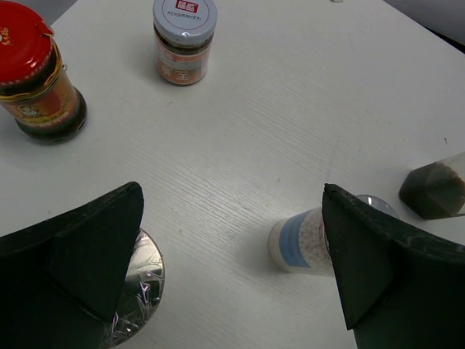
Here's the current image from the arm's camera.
distance from camera to the red cap (m): 0.221
TCP approach distance the small pale-lidded jar @ (185, 14) (m): 0.214
sideways alignment to the small pale-lidded jar @ (185, 14) (m; count right as positive): -0.050
lateral correction for the red cap: left
